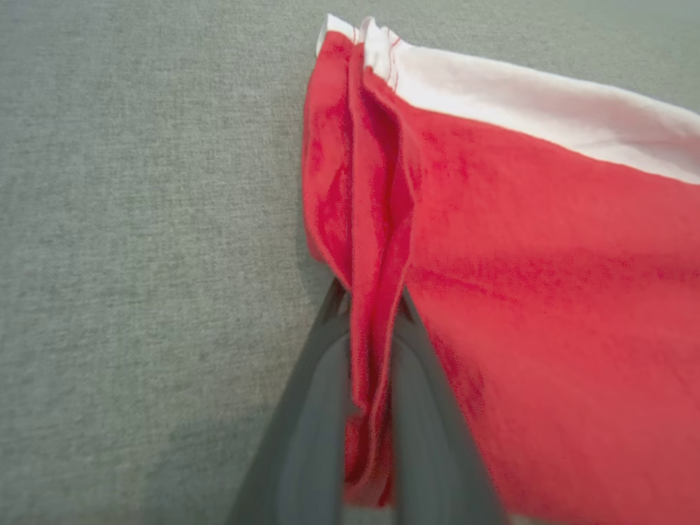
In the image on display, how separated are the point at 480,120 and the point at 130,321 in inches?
5.42

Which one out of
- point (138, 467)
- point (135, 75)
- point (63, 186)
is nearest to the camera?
point (138, 467)

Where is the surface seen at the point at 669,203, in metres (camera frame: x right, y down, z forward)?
(0.129, -0.024, 0.135)

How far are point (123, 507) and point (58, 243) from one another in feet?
0.231

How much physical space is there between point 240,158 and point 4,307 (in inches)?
2.99

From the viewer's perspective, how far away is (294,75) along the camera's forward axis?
0.139 m

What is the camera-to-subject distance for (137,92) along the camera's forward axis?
123mm

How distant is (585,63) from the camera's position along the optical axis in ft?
0.591

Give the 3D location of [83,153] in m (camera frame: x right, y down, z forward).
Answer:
(-0.084, -0.035, 0.110)

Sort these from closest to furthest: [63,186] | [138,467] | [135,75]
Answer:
1. [138,467]
2. [63,186]
3. [135,75]

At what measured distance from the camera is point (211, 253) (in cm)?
10.4

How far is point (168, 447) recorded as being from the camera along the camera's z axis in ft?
0.277

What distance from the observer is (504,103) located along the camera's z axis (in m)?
0.144

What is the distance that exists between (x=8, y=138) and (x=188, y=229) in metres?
0.067

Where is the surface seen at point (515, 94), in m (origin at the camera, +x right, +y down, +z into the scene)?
(0.070, -0.070, 0.143)

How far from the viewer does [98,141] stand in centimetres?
11.3

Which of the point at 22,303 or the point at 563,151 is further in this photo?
the point at 563,151

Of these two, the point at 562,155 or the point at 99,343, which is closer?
the point at 99,343

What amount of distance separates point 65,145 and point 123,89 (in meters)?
0.029

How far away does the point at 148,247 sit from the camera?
0.102 metres

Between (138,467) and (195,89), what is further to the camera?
(195,89)

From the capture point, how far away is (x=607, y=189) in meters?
0.133

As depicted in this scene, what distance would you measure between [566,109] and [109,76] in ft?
0.590
